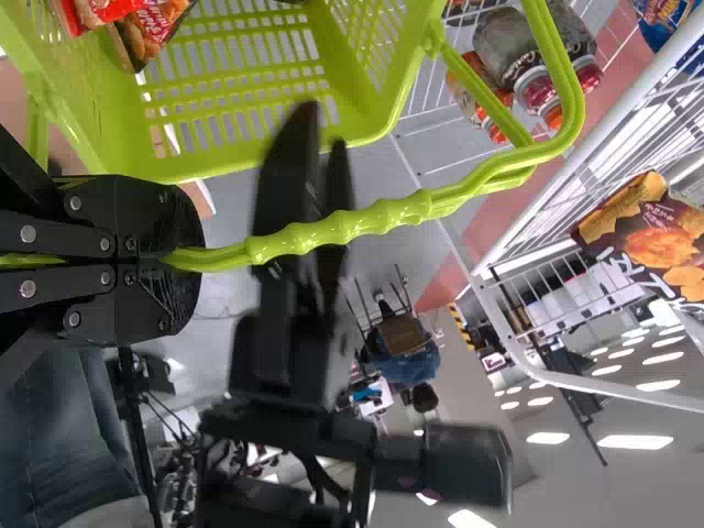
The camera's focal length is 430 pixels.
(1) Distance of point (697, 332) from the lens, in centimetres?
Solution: 58 centimetres
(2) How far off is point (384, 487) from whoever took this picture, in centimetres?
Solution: 24 centimetres
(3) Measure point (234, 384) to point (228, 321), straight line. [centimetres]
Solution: 318 centimetres
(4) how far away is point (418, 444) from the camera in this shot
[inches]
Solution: 9 inches
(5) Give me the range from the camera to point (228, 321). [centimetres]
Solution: 326 centimetres
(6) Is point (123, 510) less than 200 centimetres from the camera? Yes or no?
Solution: yes
